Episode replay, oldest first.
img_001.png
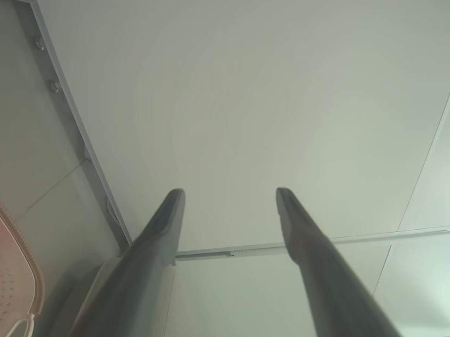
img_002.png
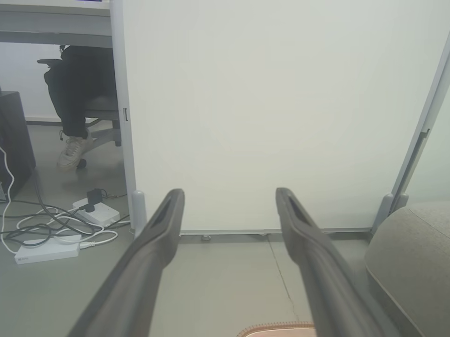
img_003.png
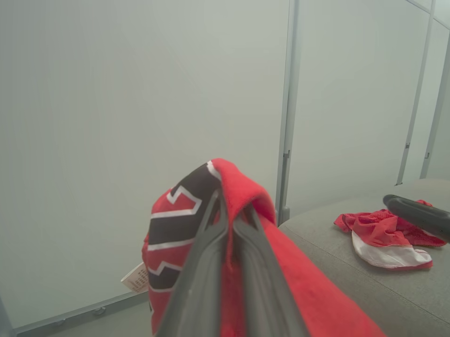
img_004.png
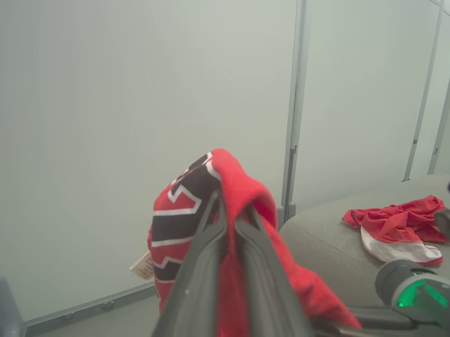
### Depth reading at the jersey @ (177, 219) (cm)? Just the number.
11.3

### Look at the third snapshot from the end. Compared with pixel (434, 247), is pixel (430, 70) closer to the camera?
no

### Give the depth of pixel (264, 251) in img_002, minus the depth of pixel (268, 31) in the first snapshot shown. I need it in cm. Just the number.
29.1

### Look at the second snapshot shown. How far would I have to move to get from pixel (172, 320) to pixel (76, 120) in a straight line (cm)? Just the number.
112.2

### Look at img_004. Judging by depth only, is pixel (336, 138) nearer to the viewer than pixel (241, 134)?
no

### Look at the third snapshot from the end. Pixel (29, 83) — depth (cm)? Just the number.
218.7

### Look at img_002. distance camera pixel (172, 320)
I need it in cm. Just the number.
61.4

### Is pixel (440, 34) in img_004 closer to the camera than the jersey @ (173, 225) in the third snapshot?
no

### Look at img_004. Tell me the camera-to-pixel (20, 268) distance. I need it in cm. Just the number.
58.2

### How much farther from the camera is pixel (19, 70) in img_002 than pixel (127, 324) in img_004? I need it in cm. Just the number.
142.2

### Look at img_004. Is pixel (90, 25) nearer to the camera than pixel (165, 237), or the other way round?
pixel (165, 237)

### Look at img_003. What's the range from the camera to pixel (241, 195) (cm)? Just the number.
9.1

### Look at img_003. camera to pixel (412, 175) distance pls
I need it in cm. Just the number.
139.8

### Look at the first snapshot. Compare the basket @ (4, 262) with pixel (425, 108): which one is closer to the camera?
basket @ (4, 262)

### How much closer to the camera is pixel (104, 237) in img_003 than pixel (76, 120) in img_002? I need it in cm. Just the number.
57.3

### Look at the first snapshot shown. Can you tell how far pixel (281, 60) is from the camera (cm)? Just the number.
61.0

